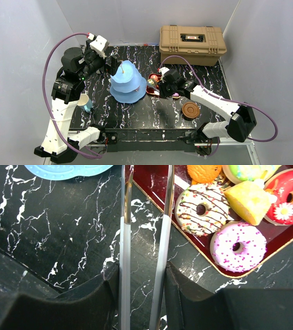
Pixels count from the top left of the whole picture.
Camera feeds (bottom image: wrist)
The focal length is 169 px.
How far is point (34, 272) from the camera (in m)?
0.308
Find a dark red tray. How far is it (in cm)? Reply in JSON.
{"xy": [158, 181], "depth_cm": 24.4}
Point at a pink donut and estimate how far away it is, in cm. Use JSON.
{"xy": [239, 247], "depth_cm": 24.2}
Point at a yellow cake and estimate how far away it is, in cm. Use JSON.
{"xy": [249, 201], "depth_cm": 18.4}
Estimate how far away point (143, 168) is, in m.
0.242
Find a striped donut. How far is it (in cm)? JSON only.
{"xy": [200, 209], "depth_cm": 23.7}
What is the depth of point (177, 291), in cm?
7.9
